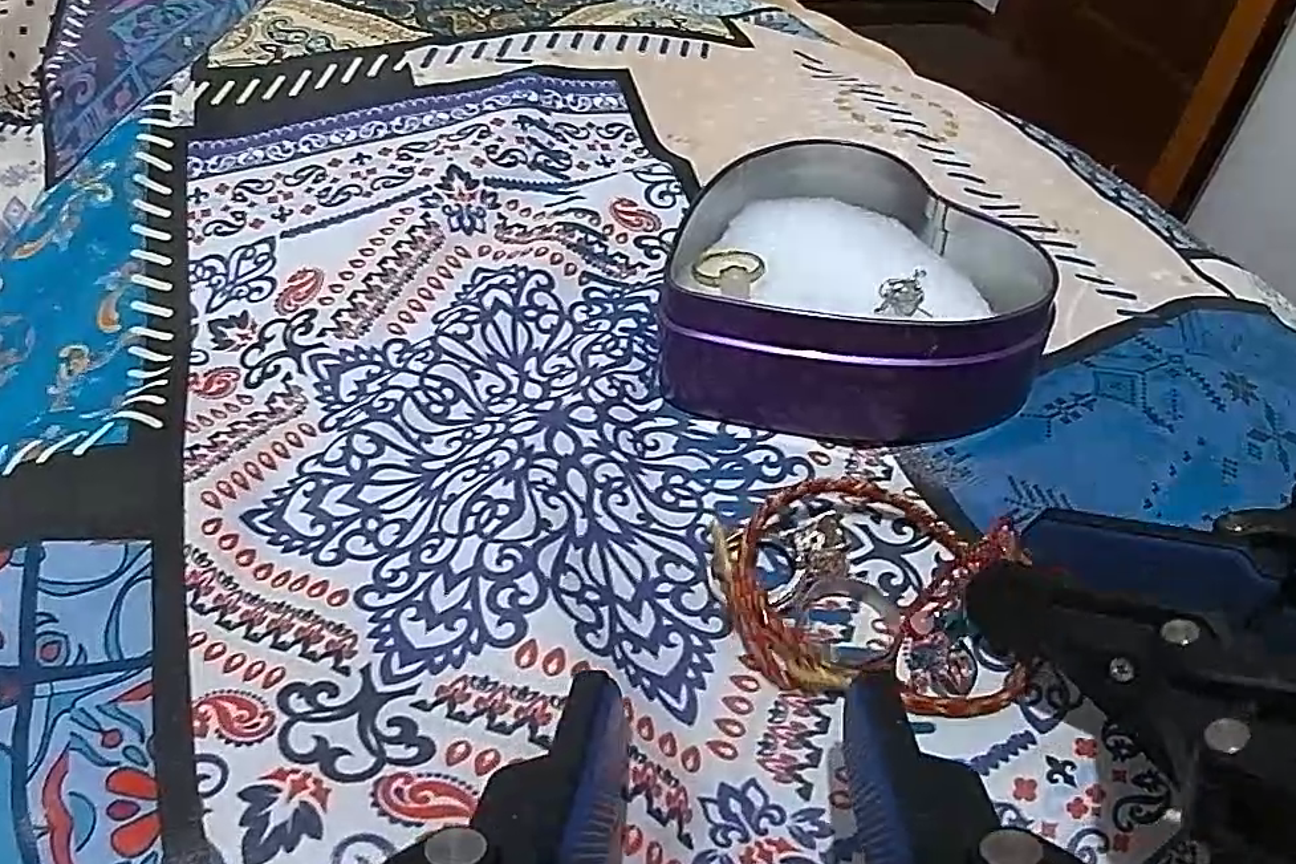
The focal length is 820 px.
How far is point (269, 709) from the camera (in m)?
0.115
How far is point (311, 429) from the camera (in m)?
0.175
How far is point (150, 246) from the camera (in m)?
0.195
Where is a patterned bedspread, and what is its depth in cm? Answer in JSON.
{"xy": [238, 434], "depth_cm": 16.5}
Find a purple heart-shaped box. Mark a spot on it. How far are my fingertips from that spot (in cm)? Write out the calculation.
Where the fingertips would meet: at (735, 703), depth ≈ 13.1 cm
Purple heart-shaped box: at (849, 380), depth ≈ 18.1 cm
Ahead = object depth - fingertip depth = 18.1 - 13.1 = 5.0 cm
Right of the fingertips ≈ 2.5 cm
Down from the fingertips ≈ -6.0 cm
Total distance = sqrt(ahead^2 + right^2 + down^2) = sqrt(5.0^2 + 2.5^2 + (-6.0)^2) = 8.2 cm
